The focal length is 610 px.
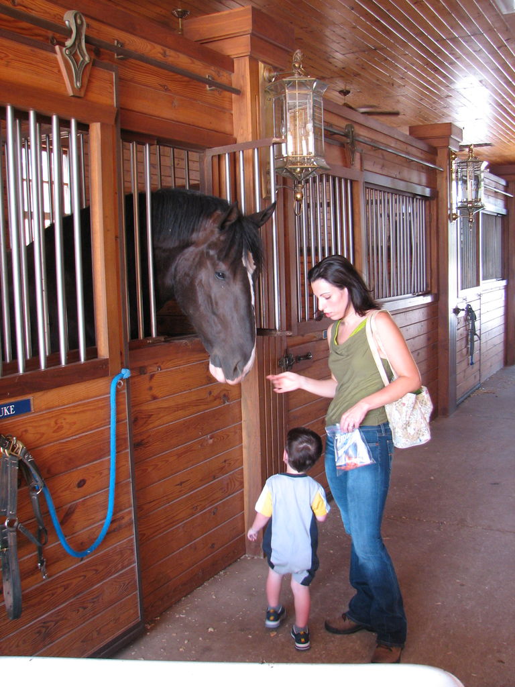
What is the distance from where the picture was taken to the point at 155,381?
226 cm

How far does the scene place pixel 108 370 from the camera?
6.30 ft

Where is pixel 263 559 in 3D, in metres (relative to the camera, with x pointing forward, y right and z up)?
(2.76, 0.03, -0.97)

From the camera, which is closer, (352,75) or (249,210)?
(249,210)

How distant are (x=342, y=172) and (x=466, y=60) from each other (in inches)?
61.9

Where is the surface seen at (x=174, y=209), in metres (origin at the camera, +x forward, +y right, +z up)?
(2.19, -0.30, 0.48)

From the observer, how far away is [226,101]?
104 inches

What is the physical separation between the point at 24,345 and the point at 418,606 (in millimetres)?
1742

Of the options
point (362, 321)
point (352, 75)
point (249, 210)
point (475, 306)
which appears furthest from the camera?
point (475, 306)

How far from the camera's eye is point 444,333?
5590mm

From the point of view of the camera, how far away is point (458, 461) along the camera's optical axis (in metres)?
4.19

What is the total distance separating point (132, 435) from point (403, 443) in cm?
88

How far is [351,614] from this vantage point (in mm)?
2170

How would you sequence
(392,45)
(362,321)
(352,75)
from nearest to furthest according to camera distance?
1. (362,321)
2. (392,45)
3. (352,75)

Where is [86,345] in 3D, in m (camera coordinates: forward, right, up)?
(1.92, -0.54, -0.01)

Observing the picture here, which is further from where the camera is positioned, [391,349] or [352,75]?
[352,75]

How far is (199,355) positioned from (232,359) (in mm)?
426

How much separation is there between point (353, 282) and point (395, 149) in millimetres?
2692

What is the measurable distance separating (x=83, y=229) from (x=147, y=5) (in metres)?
1.61

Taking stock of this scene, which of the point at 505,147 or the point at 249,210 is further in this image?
the point at 505,147

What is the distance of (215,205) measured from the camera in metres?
2.16

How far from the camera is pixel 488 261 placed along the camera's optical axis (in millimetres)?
7777

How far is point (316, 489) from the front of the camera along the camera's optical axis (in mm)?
2020
